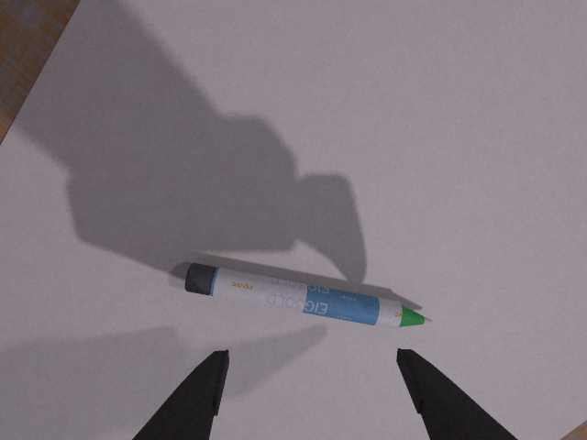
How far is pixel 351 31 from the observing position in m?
0.155

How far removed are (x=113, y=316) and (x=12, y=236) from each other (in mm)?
64

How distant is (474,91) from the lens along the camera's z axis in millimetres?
163

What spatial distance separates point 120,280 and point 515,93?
212 mm

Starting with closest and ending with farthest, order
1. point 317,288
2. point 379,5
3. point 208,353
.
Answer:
1. point 379,5
2. point 317,288
3. point 208,353

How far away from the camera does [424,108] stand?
0.165 m

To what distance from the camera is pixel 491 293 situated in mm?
195

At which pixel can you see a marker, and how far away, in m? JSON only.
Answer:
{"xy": [299, 297], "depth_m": 0.180}

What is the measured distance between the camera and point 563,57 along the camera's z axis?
0.159 metres

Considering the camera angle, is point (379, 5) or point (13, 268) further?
point (13, 268)

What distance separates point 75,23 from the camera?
0.504ft

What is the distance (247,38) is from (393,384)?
0.200m

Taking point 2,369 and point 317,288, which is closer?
point 317,288

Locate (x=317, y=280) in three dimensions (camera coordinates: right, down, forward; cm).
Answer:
(1.3, 3.2, 19.2)

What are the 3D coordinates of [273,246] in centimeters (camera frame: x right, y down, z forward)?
(-1.0, 1.3, 18.6)

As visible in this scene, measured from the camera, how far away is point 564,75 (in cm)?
16.1

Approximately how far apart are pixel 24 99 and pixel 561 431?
1.147 ft

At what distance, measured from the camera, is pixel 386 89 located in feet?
0.534
